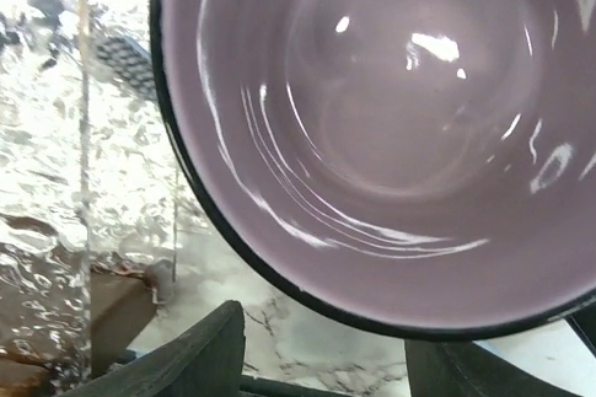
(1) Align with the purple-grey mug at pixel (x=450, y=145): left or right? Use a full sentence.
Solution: For alignment with the purple-grey mug at pixel (x=450, y=145), the direction of travel is right.
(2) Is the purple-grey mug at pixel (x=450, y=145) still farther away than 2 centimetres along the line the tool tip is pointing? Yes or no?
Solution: Yes.
